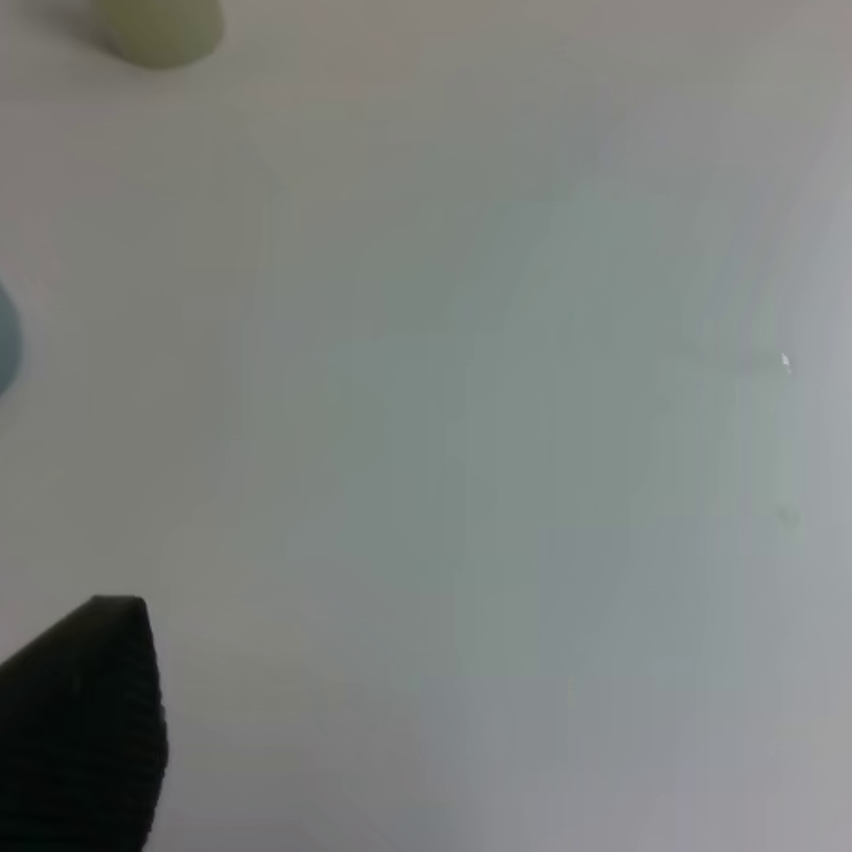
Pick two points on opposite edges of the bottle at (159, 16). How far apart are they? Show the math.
Physical size ≈ 5.5 cm
Endpoints: (100, 16), (222, 16)
Apparent size = 222 - 100 = 122 px
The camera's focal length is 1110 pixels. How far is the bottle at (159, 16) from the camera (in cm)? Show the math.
Distance from the camera = focal length × physical size / apparent size = 1110 × 5.5 / 122 = 50.0 cm
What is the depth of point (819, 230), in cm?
46.8
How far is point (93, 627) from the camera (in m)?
0.11
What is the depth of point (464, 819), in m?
0.33
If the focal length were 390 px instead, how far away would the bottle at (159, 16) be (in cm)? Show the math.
Distance from the camera = focal length × physical size / apparent size = 390 × 5.5 / 122 = 17.6 cm
